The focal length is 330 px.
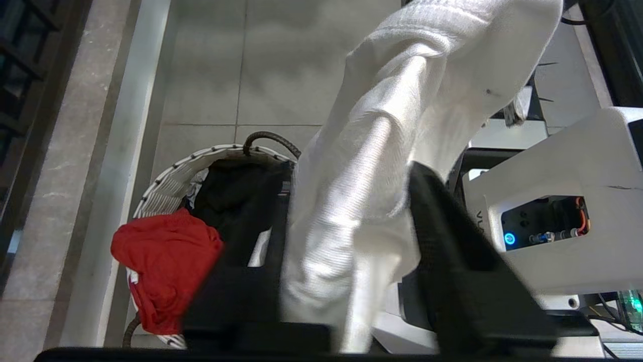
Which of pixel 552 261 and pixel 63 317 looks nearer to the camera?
pixel 552 261

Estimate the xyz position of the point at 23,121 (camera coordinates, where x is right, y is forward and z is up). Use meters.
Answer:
(-0.583, 0.633, 0.125)

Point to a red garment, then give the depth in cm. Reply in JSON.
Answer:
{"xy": [166, 261], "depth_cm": 52.4}

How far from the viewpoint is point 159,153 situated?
98.2 centimetres

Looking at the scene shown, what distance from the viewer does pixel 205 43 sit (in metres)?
1.120

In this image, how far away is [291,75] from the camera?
3.575 ft

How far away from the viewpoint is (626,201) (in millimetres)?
250

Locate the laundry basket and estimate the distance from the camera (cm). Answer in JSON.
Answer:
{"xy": [166, 181], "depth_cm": 61.6}

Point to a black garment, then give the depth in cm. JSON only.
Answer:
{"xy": [236, 191], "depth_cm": 61.0}

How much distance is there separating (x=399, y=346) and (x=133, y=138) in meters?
0.839

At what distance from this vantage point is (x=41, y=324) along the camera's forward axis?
578 millimetres

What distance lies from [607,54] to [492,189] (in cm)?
109.1

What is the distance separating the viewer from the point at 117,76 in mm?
770

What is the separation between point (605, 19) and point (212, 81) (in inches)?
52.64

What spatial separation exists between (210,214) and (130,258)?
14.5 centimetres

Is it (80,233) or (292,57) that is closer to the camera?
(80,233)

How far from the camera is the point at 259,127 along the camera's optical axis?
1023mm

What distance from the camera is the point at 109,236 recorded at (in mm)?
793

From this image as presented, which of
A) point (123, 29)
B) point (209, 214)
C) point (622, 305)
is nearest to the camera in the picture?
point (622, 305)

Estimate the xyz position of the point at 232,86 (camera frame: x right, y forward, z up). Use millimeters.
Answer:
(-295, 1070, 326)
